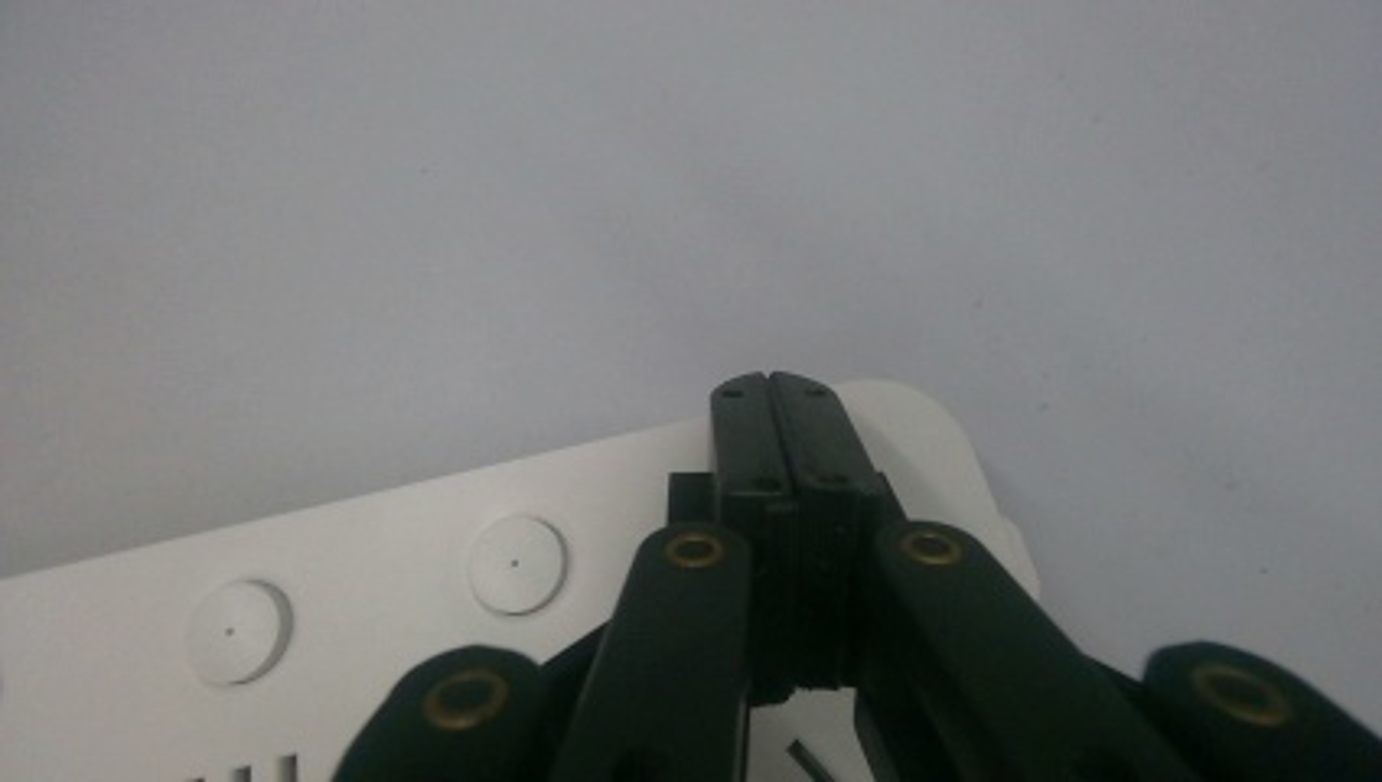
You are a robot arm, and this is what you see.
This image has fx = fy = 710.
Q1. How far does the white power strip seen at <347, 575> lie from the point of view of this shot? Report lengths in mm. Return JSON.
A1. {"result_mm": 108}

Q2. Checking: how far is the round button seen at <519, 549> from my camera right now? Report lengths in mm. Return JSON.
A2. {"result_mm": 107}

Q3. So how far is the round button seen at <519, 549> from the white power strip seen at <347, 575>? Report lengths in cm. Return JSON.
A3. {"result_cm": 3}

